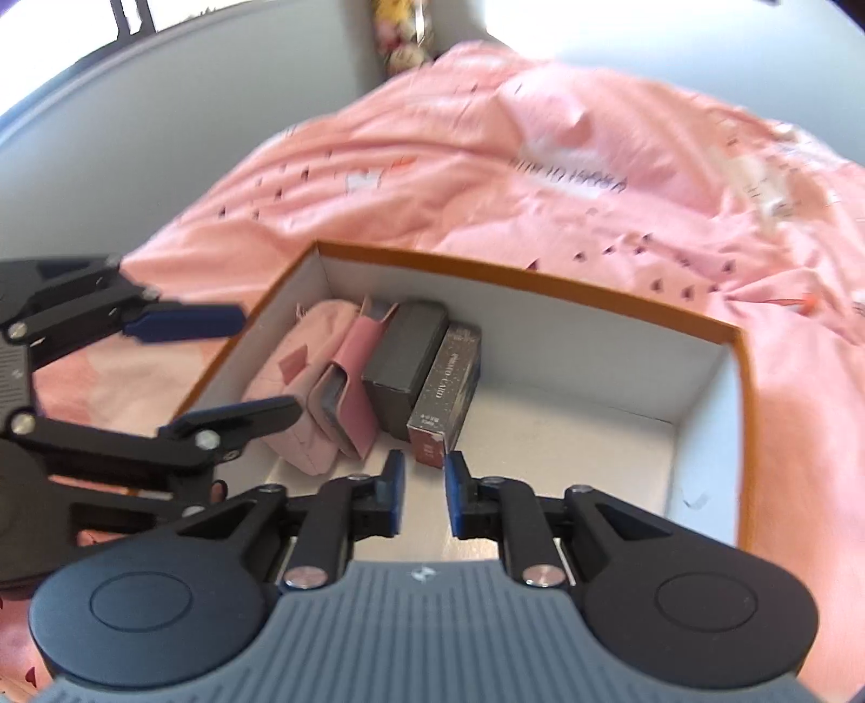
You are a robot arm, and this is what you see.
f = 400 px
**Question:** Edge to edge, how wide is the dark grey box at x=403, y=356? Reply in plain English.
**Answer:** About 3.8cm across.

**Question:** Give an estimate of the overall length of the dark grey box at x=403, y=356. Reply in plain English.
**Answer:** 9.1cm or so.

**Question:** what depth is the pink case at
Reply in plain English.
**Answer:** I'd estimate 24.5cm.

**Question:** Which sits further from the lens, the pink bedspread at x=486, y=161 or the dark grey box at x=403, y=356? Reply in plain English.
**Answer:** The pink bedspread.

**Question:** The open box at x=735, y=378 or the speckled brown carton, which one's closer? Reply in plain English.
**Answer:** The open box, it seems.

